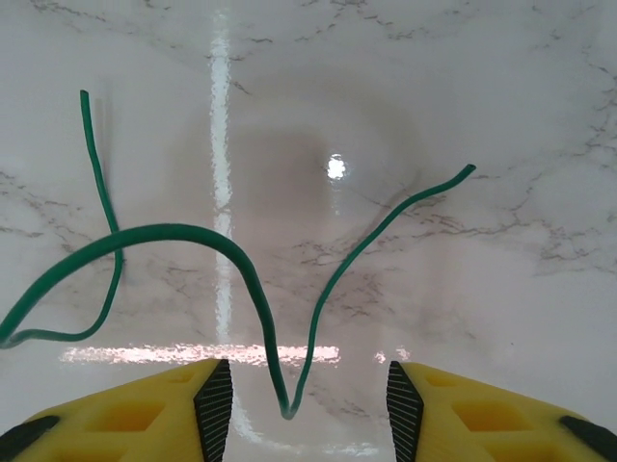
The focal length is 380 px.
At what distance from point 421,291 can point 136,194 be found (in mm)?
138

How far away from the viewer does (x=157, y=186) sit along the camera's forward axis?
169 mm

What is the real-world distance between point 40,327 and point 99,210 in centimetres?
6.4

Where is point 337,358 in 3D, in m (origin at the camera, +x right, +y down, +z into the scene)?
(0.014, 0.060, 0.184)

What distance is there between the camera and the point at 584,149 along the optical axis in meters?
0.172

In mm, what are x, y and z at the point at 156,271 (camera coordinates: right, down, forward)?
(-70, 18, 175)

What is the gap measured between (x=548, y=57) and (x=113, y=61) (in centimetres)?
18.8

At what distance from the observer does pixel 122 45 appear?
160mm

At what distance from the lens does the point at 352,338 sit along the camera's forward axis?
18.2 cm

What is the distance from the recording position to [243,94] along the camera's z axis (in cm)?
16.4

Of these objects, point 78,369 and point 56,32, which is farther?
point 78,369

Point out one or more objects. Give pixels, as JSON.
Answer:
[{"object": "green cable", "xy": [242, 265]}]

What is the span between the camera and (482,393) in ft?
0.237

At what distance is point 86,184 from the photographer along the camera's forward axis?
0.168m

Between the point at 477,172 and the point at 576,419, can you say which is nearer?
the point at 576,419

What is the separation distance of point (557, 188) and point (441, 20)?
0.303 feet

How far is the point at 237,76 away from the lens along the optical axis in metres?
0.163

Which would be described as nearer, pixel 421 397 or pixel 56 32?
pixel 421 397
